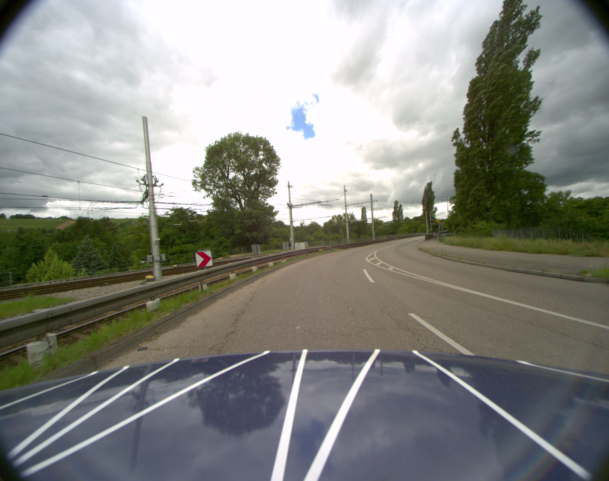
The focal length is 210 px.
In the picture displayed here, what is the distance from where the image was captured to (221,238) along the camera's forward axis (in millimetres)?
40927

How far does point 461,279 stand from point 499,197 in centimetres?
2525

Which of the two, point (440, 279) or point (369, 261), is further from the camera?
point (369, 261)

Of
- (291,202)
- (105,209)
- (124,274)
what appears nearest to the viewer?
(105,209)

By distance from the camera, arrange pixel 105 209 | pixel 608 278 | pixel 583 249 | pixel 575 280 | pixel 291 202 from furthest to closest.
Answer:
pixel 291 202
pixel 105 209
pixel 583 249
pixel 575 280
pixel 608 278

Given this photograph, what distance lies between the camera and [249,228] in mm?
42650

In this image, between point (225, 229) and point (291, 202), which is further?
point (225, 229)

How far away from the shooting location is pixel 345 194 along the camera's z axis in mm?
46860

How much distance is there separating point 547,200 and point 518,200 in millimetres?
3470

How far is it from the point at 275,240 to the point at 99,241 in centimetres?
7299

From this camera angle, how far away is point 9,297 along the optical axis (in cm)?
1343

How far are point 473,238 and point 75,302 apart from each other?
1230 inches

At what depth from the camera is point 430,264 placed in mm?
11762

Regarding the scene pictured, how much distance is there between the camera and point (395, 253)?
1936 cm

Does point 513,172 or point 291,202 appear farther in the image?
point 291,202

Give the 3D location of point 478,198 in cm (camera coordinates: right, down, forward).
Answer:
(1994, -511, 2460)

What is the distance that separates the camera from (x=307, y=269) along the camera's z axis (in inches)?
445

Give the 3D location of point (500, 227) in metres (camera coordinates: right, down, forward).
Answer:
(19.08, -1.47, 20.95)

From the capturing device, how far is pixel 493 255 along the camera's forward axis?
43.1ft

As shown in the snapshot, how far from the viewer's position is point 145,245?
159ft

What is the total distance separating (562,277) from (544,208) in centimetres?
2716

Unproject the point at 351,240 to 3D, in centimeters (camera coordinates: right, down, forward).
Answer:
(1003, -47, 4659)

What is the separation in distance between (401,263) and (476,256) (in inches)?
198
